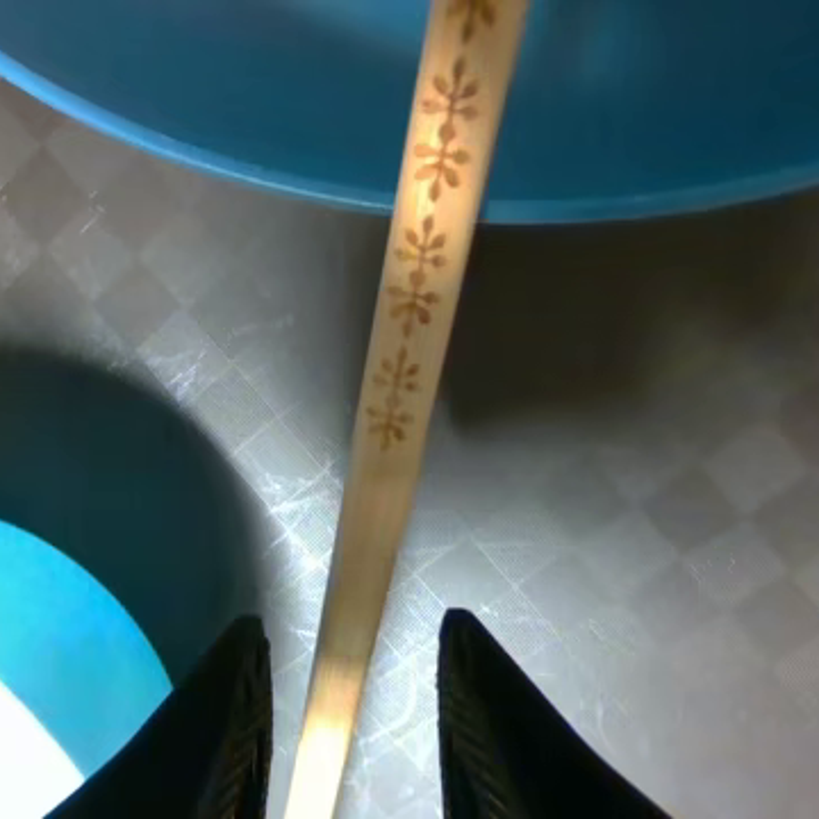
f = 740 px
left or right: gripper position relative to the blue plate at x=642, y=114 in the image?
left
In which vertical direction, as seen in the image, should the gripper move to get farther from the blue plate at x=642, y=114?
down
